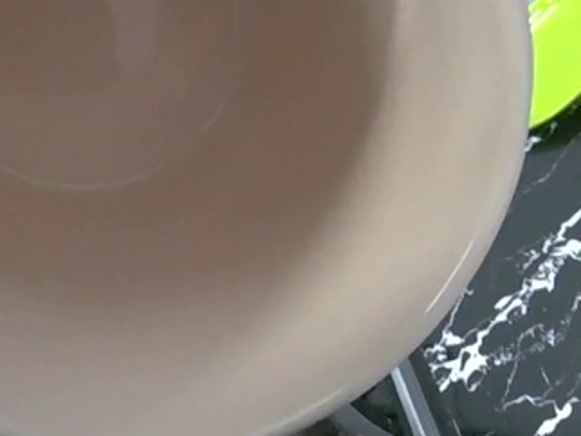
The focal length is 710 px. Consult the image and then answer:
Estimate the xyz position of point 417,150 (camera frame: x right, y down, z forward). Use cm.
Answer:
(1.8, -0.9, 10.4)

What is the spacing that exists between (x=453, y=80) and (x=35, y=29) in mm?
69

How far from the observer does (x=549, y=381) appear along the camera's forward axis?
505 millimetres

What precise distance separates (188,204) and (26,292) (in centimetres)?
3.6

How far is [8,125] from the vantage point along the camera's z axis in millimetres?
120

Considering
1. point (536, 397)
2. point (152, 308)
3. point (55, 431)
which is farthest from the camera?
point (536, 397)

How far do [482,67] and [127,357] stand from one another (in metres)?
0.06

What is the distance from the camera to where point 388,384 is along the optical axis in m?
0.62

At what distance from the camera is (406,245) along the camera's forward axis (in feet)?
0.34

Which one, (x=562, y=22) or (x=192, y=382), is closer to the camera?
(x=192, y=382)

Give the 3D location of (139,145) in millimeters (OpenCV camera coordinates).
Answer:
(-28, -14, 131)

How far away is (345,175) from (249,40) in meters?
0.03

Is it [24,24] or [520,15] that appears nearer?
[520,15]

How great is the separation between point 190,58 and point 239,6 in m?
0.01

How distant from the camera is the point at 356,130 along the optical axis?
0.378ft

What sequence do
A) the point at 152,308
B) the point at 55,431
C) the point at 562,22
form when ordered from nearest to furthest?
the point at 55,431 < the point at 152,308 < the point at 562,22

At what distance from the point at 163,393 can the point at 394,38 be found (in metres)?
0.06

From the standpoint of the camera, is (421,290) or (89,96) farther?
(89,96)

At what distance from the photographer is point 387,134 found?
0.359 ft

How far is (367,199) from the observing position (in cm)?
11.1

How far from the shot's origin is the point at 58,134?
0.12 metres

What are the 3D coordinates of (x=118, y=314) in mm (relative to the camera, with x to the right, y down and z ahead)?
(-27, 15, 108)

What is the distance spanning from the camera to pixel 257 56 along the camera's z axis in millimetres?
129
